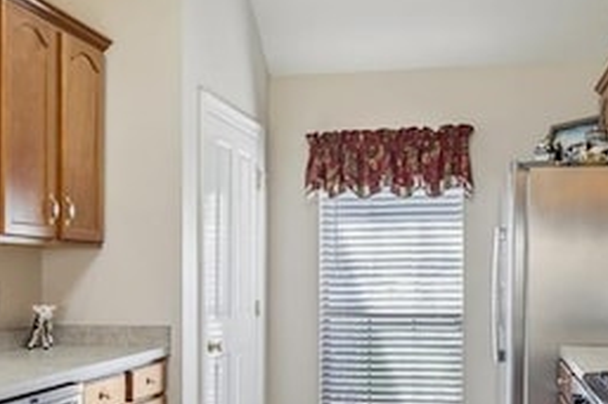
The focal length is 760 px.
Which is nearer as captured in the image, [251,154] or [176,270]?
[176,270]

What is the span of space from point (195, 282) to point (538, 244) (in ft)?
5.28

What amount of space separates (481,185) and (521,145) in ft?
1.12

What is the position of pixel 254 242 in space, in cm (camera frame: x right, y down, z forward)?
(-29, 25, 455)

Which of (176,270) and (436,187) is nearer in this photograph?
(176,270)

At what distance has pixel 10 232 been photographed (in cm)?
300

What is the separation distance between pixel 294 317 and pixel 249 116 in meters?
1.30

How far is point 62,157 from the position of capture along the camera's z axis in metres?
3.34

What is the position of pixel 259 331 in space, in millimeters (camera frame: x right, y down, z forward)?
(-264, 798, 4601)

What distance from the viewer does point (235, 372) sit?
13.7 ft

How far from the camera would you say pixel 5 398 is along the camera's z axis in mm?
2401

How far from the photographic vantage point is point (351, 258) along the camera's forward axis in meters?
4.77

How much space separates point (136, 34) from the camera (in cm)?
365

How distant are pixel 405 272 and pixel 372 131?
2.97 feet

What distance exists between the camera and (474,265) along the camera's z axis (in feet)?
15.0

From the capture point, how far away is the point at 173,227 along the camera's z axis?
349 cm

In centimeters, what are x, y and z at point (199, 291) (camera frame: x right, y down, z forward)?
(-49, 44, 365)

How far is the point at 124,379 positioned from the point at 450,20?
9.07 feet

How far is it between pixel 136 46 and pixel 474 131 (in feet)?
6.84

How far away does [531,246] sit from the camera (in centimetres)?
343
